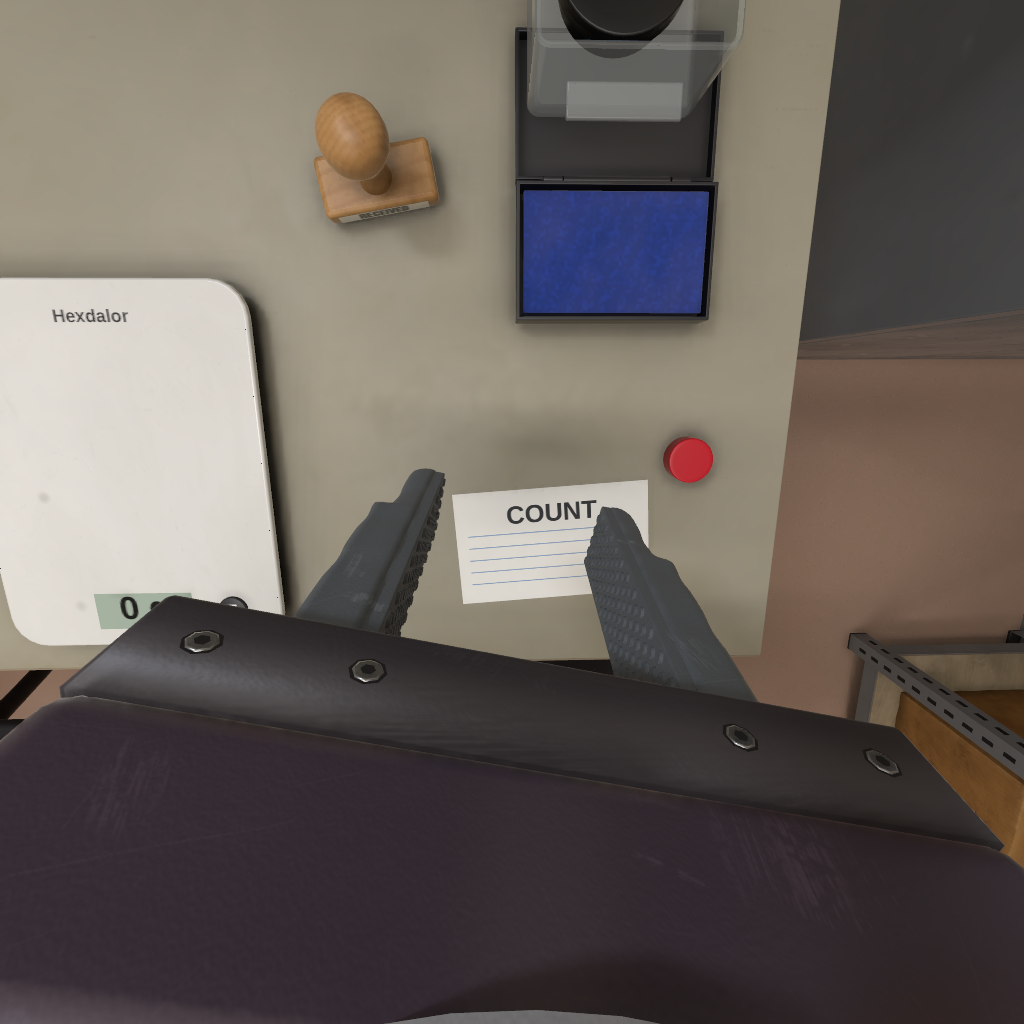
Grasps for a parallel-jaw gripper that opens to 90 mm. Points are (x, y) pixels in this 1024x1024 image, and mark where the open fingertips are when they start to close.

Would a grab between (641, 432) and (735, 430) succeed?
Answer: No

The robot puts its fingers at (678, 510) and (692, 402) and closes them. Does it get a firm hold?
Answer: Yes

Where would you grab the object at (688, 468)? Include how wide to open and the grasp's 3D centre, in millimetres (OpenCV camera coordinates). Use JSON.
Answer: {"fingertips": [[668, 494], [701, 420]], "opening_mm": 50, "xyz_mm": [110, -34, 331]}

